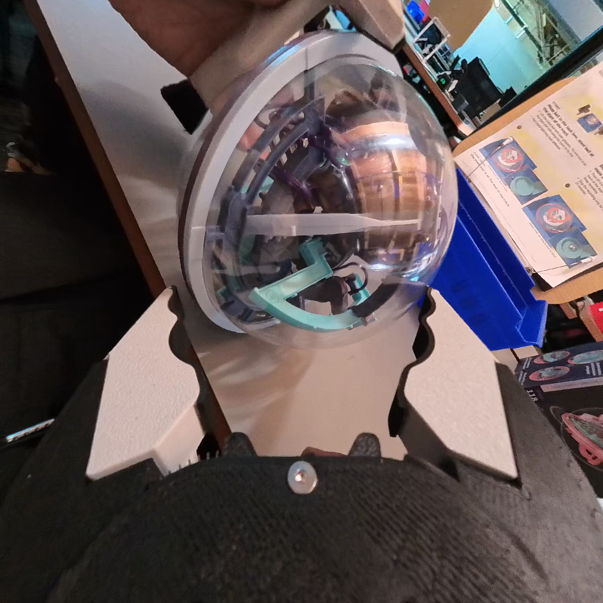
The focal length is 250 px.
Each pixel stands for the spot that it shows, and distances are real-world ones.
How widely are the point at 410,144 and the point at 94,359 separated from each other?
25.5 cm

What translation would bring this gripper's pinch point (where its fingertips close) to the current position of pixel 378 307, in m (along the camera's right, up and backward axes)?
(0.040, -0.018, 0.023)

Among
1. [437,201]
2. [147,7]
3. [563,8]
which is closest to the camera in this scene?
[437,201]

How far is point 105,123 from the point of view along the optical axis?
195 millimetres

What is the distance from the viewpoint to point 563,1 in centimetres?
415.8

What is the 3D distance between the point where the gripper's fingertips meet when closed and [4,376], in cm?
19.1

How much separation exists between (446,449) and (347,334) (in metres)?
0.077

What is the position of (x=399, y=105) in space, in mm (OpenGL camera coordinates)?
(42, 83, -107)

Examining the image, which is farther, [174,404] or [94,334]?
[94,334]

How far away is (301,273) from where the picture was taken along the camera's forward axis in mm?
115

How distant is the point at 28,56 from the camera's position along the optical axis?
36.00 inches

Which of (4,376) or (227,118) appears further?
(4,376)

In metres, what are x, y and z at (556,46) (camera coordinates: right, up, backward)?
(4.228, 4.244, -4.202)

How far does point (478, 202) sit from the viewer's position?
44.6cm

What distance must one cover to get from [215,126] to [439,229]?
10.7 centimetres

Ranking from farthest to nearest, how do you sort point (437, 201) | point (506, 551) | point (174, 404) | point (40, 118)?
1. point (40, 118)
2. point (437, 201)
3. point (174, 404)
4. point (506, 551)

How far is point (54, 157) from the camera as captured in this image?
443 millimetres

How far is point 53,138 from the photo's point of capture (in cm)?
42.8

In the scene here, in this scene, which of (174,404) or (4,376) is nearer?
(174,404)

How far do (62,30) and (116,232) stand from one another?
6.52 inches

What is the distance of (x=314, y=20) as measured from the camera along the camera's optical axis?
16.1 centimetres

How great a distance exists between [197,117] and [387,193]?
147 mm

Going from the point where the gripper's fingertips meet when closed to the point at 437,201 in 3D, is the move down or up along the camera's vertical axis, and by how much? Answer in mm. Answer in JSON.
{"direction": "up", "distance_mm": 32}

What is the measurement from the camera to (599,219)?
1.341 ft

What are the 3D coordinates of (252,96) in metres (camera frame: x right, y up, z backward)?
(-0.018, 0.075, -0.093)

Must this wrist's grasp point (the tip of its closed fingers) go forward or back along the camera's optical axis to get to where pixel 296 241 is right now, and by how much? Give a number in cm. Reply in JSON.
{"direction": "back", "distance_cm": 4.3}

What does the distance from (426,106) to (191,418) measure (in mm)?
152
